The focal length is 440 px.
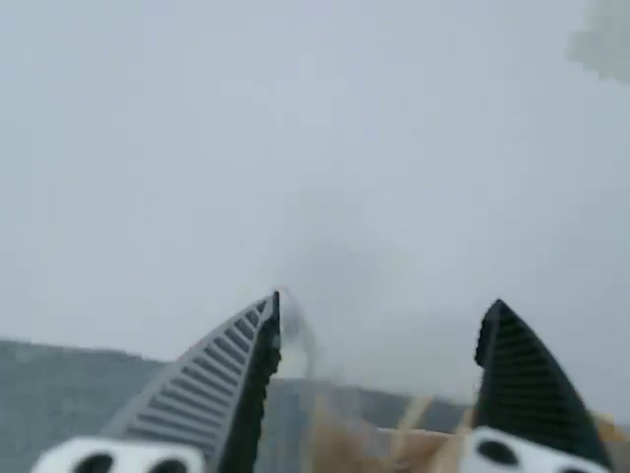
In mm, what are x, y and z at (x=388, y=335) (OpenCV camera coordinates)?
(68, 90, 408)

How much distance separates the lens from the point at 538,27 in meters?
0.272

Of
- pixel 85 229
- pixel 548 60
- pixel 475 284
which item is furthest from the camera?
pixel 475 284

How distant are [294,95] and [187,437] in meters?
0.248

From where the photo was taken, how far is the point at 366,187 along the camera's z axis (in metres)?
0.330

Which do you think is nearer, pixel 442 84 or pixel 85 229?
pixel 442 84

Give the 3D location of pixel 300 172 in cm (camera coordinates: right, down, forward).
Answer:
(-1.0, -4.7, 32.1)

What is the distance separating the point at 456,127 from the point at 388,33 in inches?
3.12

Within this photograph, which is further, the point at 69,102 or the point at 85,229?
the point at 85,229

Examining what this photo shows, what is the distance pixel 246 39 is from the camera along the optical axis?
0.273 metres

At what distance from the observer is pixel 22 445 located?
336 millimetres

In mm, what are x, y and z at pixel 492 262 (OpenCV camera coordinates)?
(148, 21, 368)

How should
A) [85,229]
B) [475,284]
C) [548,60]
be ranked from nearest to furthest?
[548,60]
[85,229]
[475,284]

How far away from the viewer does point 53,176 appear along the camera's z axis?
312 mm

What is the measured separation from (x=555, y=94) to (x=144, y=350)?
38.9cm

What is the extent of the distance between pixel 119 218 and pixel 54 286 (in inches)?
3.60

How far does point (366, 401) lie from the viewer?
44.4 centimetres

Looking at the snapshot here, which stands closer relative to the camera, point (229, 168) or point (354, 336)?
point (229, 168)

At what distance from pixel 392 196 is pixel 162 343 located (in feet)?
0.800

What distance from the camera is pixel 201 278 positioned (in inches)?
14.39

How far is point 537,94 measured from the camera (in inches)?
11.61

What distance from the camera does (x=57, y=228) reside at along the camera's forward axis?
13.17 inches

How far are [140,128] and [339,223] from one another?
15.6 cm
